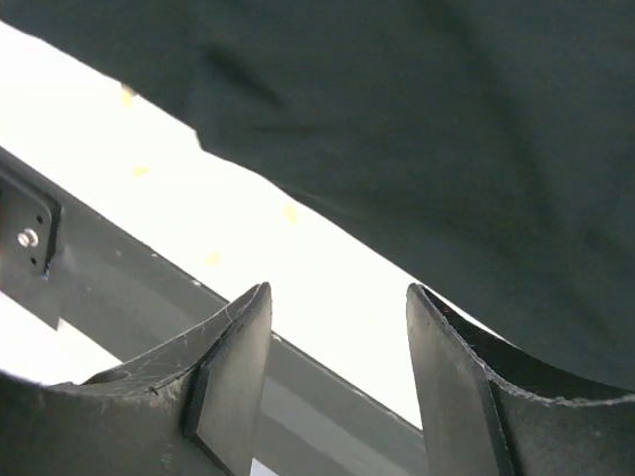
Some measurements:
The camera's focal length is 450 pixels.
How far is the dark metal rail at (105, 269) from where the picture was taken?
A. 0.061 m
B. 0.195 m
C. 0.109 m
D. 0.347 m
D
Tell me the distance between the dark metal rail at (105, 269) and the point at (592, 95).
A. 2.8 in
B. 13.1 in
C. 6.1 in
B
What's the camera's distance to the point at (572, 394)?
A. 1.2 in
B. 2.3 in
B
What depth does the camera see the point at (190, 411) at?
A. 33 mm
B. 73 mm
B
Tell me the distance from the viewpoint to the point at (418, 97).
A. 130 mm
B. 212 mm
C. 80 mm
B
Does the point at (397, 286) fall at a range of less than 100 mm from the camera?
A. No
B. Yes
A
